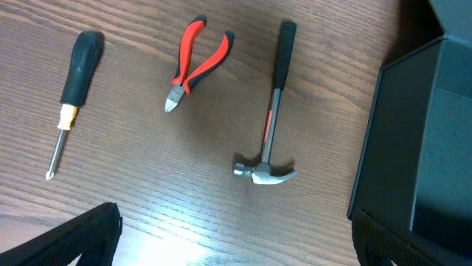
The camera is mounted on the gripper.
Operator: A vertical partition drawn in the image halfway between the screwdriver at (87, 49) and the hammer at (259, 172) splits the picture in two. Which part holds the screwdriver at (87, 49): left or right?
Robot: left
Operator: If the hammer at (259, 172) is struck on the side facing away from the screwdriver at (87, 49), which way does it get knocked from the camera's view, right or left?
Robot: left
